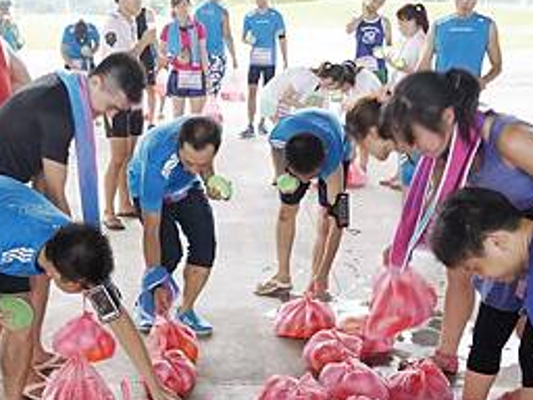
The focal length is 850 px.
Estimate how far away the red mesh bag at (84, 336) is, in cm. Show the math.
Endpoints: (52, 342), (115, 342)
Real size: about 28.7 cm
Apparent size = 115 - 52 = 63 px
Distance = focal length * real size / apparent size = 850 * 28.7 / 63 = 387.2 cm
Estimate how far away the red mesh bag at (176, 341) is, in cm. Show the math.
Endpoints: (147, 336), (200, 348)
Real size: about 24.8 cm
Apparent size = sqrt((200 - 147)^2 + (348 - 336)^2) = 54 px
Distance = focal length * real size / apparent size = 850 * 24.8 / 54 = 390.4 cm
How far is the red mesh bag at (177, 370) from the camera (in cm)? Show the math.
Endpoints: (161, 352), (188, 396)
Real size: about 22.2 cm
Apparent size = sqrt((188 - 161)^2 + (396 - 352)^2) = 52 px
Distance = focal length * real size / apparent size = 850 * 22.2 / 52 = 362.9 cm
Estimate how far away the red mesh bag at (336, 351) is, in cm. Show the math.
Endpoints: (303, 360), (360, 338)
Real size: about 27.8 cm
Apparent size = sqrt((360 - 303)^2 + (360 - 338)^2) = 61 px
Distance = focal length * real size / apparent size = 850 * 27.8 / 61 = 387.4 cm
